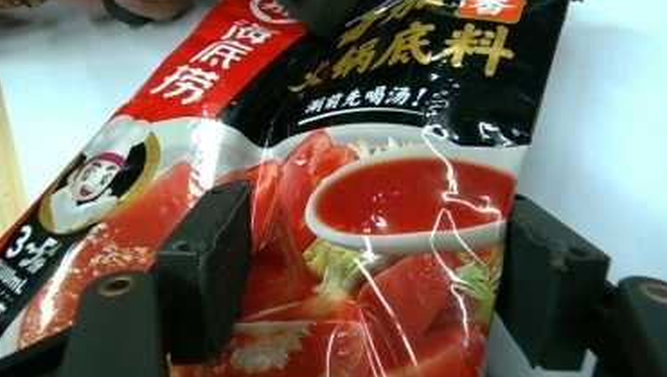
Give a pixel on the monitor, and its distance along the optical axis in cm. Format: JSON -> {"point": null, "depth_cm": null}
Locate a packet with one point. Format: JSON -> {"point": [392, 187]}
